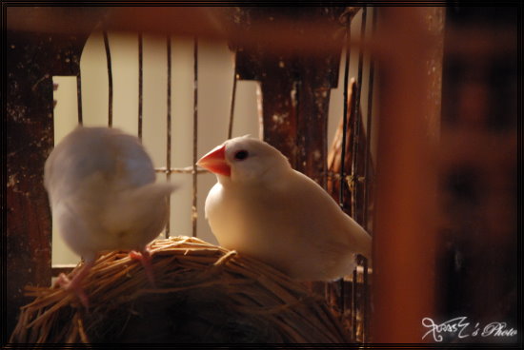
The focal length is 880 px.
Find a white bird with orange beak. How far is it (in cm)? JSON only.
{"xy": [105, 197], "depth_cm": 34.3}
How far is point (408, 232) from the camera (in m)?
0.288
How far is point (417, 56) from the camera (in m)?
0.287
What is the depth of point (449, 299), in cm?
29.5
